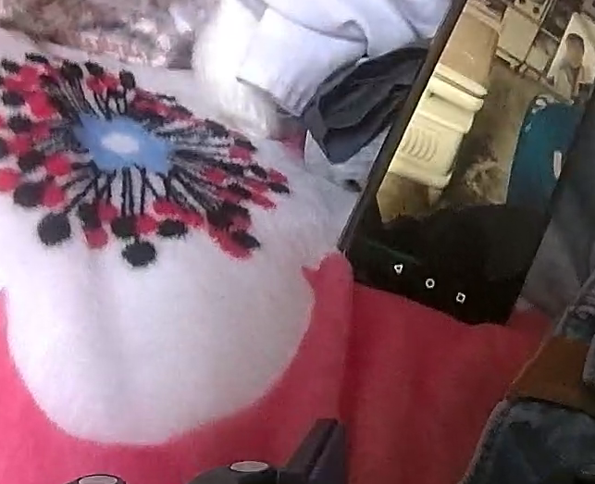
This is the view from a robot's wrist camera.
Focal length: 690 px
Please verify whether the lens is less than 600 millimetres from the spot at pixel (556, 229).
Yes.
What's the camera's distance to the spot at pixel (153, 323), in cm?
~18.2 centimetres.
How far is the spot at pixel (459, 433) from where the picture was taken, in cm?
~18.0 centimetres.
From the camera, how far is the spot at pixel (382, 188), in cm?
~24.4 centimetres.
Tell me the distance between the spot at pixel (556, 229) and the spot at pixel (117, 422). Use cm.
~20.3 centimetres.
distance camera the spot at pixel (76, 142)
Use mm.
~229 millimetres.
